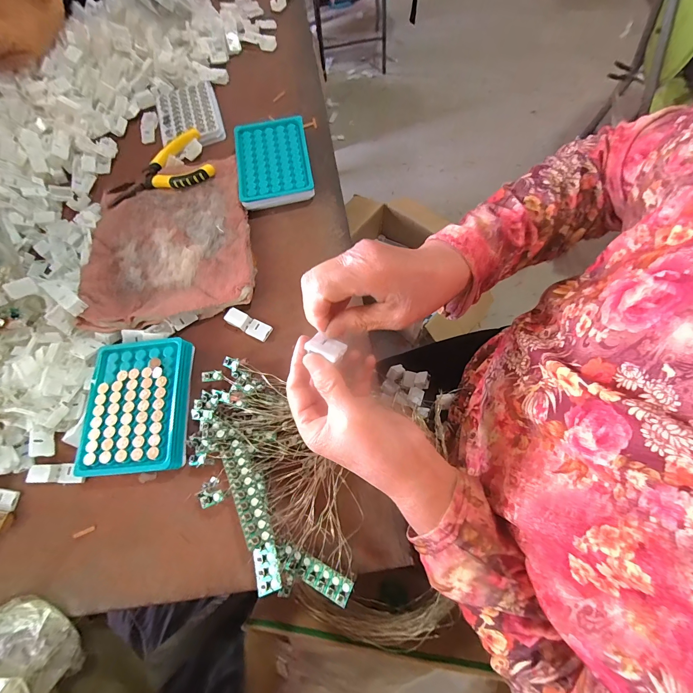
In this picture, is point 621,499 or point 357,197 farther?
point 357,197

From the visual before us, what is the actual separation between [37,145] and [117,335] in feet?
1.089

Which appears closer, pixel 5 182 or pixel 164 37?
pixel 5 182

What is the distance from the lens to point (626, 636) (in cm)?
15.9

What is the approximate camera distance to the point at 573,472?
0.202m

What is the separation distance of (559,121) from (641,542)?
1.889 metres

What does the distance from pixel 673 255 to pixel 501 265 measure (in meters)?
0.106

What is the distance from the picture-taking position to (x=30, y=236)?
1.487 feet

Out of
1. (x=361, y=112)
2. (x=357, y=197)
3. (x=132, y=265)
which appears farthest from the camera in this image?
(x=361, y=112)

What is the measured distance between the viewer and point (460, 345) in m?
0.554

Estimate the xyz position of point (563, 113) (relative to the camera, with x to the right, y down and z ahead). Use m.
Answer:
(0.967, -1.042, 1.457)

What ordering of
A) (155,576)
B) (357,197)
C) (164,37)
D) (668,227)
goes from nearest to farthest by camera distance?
(668,227)
(155,576)
(164,37)
(357,197)

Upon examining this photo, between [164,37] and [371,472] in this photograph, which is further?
[164,37]

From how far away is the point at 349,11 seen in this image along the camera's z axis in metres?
1.610

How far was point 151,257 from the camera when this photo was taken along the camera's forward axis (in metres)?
0.411

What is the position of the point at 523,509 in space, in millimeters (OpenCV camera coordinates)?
(117, 108, 216)

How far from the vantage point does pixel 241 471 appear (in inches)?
11.56

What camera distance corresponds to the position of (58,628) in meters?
0.298

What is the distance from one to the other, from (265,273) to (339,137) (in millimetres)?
1380

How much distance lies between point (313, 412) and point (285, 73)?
574 millimetres

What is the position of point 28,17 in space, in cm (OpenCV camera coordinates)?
(-42.7, -44.2, 43.8)

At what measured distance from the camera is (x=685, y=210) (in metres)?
0.194

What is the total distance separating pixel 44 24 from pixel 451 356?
76.6cm
